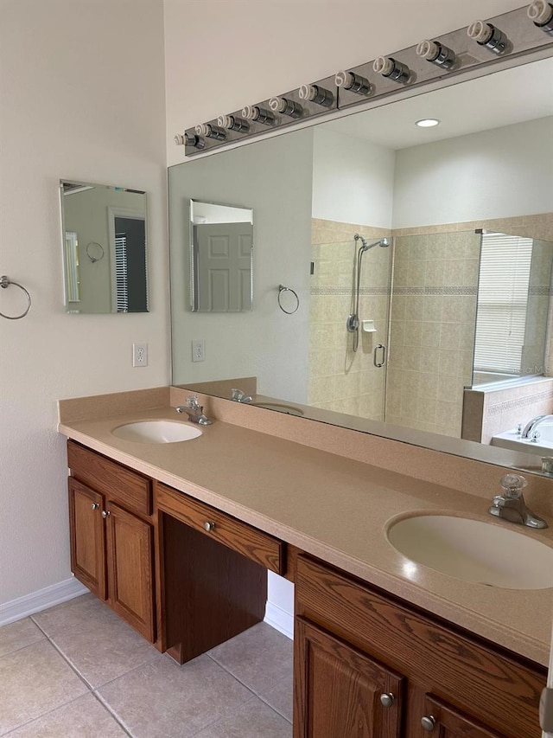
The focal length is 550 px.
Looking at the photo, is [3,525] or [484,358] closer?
[484,358]

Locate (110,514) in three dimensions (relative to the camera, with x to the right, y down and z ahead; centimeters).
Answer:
(-64, 56, 210)

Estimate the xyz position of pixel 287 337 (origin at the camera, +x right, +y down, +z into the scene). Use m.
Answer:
(0.04, -0.12, 2.18)

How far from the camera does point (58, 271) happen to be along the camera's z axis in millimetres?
2244

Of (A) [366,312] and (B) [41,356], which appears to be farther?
(B) [41,356]

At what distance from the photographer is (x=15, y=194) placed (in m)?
2.10

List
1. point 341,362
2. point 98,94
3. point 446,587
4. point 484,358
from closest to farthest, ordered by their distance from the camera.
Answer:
1. point 446,587
2. point 484,358
3. point 341,362
4. point 98,94

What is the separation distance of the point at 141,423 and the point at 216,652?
0.97m

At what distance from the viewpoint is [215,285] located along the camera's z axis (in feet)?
8.16

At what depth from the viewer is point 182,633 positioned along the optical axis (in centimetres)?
203

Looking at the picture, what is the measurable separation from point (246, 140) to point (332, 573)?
1672mm

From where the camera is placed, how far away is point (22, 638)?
2199mm

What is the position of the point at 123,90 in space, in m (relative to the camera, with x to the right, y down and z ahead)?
(-0.66, -1.20, 2.36)

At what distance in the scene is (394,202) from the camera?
1.71m

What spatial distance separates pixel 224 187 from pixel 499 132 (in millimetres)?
1245

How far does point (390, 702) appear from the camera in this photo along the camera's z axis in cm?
115

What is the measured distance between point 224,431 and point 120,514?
1.68 feet

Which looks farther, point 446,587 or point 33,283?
point 33,283

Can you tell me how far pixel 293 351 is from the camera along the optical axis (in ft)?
7.02

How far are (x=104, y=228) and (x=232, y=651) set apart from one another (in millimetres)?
1814

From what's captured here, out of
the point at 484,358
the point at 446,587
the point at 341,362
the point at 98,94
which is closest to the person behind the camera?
the point at 446,587

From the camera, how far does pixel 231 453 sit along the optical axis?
1.93m

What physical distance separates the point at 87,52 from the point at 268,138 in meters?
0.86
